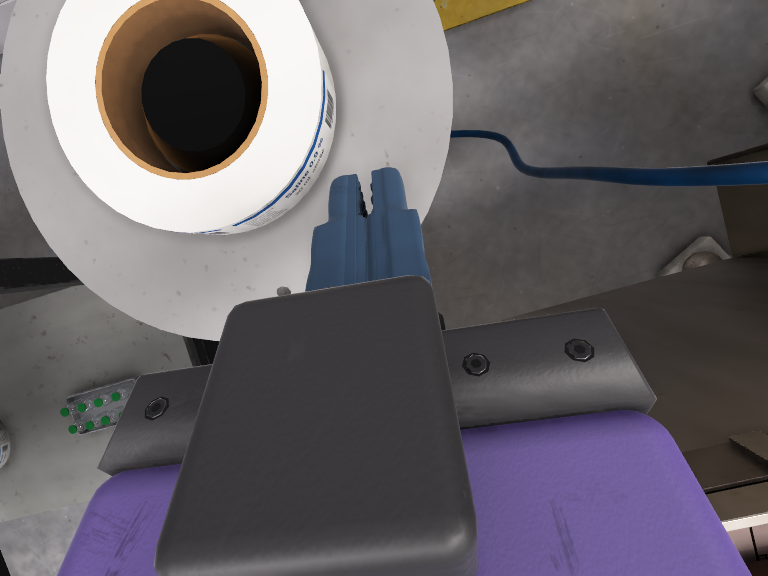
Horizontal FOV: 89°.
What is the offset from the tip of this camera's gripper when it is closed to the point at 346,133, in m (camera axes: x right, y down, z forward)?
(-0.015, -0.047, 0.049)

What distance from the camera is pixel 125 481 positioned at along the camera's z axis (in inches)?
2.57

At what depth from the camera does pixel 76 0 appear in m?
0.18

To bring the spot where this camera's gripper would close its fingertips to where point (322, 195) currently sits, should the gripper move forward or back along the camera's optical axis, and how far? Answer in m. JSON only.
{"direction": "forward", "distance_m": 0.054}

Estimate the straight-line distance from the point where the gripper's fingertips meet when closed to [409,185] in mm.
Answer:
56

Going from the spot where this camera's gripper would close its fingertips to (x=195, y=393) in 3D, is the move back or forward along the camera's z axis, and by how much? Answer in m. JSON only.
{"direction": "back", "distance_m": 0.079}

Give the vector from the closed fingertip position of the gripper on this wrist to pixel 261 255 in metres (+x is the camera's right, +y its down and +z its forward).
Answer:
(-0.062, 0.016, 0.060)

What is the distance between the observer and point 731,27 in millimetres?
1006

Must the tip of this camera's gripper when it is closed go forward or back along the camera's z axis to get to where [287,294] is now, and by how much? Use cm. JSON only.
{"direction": "back", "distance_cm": 9.3}

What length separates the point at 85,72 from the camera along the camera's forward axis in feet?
0.59

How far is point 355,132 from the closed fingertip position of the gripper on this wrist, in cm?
6.9

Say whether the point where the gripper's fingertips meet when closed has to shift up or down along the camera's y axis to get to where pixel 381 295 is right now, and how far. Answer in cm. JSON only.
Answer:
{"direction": "down", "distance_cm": 3.5}

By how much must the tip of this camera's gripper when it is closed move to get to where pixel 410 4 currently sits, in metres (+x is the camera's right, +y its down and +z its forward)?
(0.018, -0.108, 0.040)

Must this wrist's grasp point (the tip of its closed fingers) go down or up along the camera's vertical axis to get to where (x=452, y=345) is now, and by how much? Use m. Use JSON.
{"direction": "down", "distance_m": 0.045}

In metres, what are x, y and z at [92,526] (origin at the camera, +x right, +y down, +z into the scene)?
(-0.045, 0.037, 0.061)

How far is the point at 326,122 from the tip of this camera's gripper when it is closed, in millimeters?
59

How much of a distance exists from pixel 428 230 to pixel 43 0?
963 millimetres

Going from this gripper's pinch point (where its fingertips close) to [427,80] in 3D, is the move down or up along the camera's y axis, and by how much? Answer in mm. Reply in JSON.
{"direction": "up", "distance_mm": 71}

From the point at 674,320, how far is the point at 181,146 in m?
0.60

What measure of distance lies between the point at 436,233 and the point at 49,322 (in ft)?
3.37
